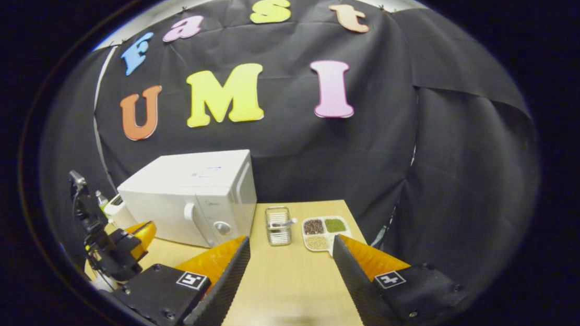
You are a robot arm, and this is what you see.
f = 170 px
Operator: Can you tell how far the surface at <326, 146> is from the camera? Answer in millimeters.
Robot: 750 mm.
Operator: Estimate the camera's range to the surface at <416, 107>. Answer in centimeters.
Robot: 63.4 cm.
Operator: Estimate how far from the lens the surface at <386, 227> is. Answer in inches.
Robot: 36.9 in.
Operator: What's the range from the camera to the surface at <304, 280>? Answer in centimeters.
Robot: 33.7 cm.
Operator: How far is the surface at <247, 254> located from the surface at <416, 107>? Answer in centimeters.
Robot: 95.7 cm.
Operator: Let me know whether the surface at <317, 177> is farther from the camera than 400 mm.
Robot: Yes.
